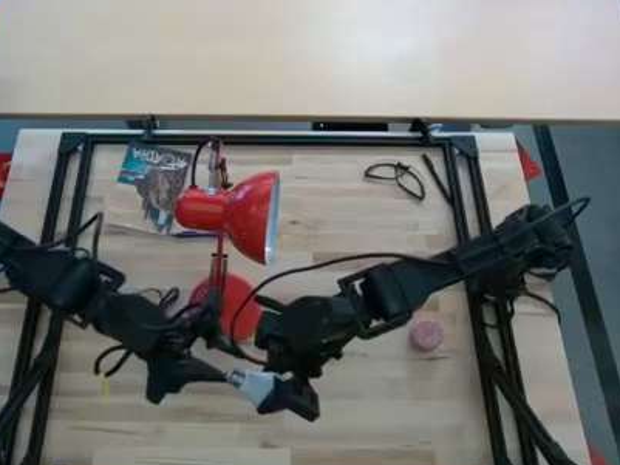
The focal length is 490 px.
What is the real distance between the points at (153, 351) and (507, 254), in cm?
46.2
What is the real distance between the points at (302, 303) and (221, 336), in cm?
15.4
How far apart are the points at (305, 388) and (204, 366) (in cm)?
15.5
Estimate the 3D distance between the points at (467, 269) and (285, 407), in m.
0.284
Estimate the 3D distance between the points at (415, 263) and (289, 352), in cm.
20.1
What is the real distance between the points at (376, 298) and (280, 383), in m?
0.164
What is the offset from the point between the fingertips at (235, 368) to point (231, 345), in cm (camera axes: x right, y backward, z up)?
-0.5, 2.1, 3.9
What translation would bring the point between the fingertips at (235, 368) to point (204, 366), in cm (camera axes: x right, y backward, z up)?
-4.4, -0.3, 0.1
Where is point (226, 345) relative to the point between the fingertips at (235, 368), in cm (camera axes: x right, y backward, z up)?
-1.1, 3.4, 4.2
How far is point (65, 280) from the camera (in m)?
0.602
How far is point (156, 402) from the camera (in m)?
0.673
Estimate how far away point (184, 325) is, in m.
0.665
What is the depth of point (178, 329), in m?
0.651
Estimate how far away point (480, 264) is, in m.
0.613
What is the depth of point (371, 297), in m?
0.618
